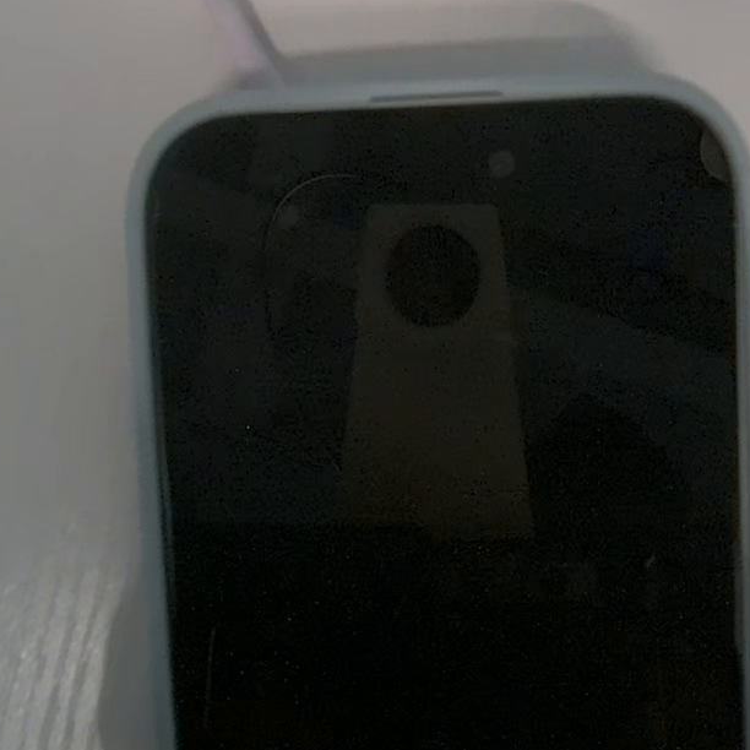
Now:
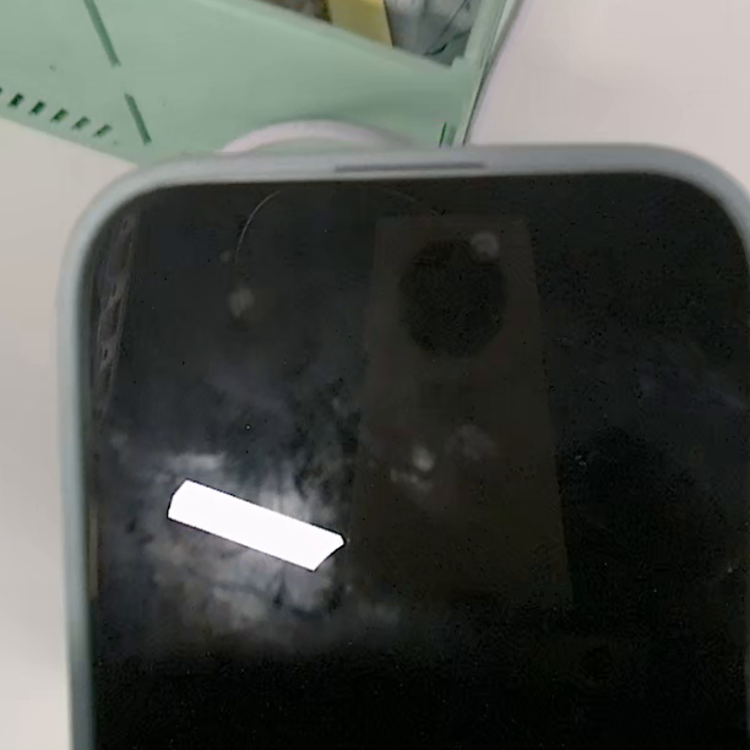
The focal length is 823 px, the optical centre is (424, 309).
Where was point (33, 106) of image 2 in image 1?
out of view
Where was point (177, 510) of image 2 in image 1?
moved
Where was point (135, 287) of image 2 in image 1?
moved
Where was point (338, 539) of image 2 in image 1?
moved
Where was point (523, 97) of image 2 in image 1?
out of view
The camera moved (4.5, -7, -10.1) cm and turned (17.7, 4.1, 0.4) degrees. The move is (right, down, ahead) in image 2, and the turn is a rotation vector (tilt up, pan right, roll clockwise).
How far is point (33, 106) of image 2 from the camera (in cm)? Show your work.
In image 1: out of view, so can't triangulate
Depth ~ 23.2 cm
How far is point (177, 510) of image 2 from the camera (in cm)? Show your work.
In image 1: it moved, so can't triangulate
Depth ~ 8.1 cm
